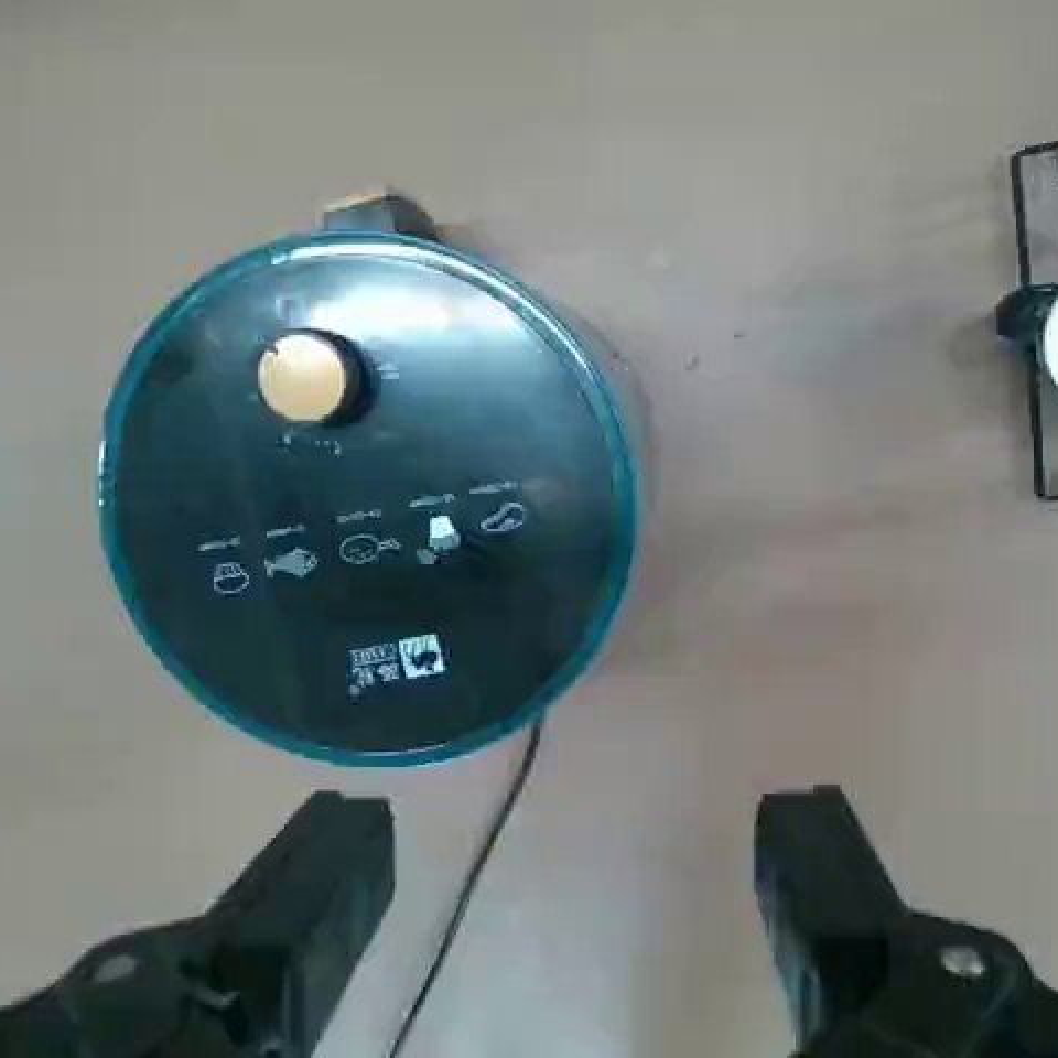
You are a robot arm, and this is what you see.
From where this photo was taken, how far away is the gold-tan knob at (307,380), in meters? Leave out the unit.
0.301
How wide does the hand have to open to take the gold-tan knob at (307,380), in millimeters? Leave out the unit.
33
